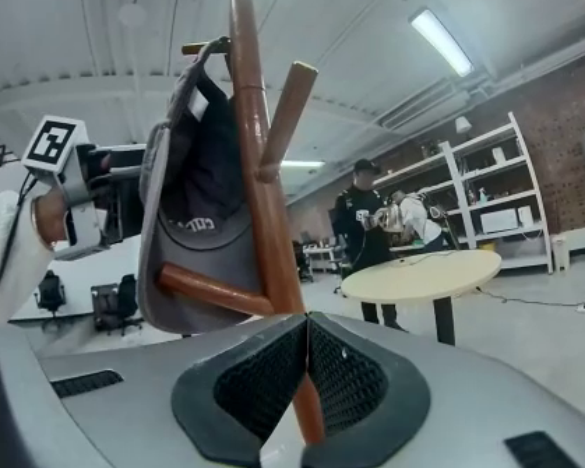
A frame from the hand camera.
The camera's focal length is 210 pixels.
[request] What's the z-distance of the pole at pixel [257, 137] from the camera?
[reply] 0.16 m.
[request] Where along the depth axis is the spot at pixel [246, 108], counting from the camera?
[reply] 0.16 m.
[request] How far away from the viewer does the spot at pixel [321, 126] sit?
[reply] 3.07 m.
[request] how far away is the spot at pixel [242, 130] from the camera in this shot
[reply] 0.16 m.
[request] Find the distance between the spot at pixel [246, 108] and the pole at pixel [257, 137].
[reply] 0.03 m.
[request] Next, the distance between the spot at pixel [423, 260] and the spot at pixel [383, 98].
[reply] 2.48 m.
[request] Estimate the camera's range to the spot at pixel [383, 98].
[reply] 2.50 m.
